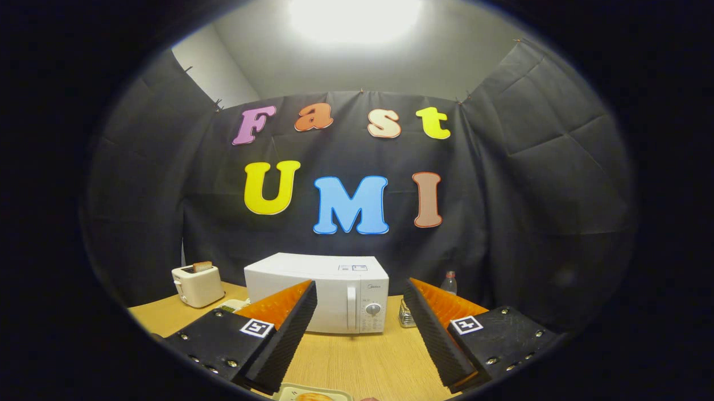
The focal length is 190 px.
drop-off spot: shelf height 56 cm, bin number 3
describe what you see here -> a gripper with two black and orange fingers reaches over a wooden table with a white microwave and a toaster, in front of a black cloth with colorful letters on it.
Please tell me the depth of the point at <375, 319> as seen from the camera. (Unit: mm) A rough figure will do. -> The point at <375, 319> sits about 395 mm away.
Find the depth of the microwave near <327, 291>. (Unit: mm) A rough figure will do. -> The camera is 400 mm from the microwave near <327, 291>.
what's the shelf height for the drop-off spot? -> 56 cm
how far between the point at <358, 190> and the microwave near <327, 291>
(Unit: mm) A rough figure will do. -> It comes to 546 mm.
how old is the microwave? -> can't tell from the photo
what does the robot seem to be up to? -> it seems to be doing a kitchen task near the microwave, but it's not clear exactly which one.
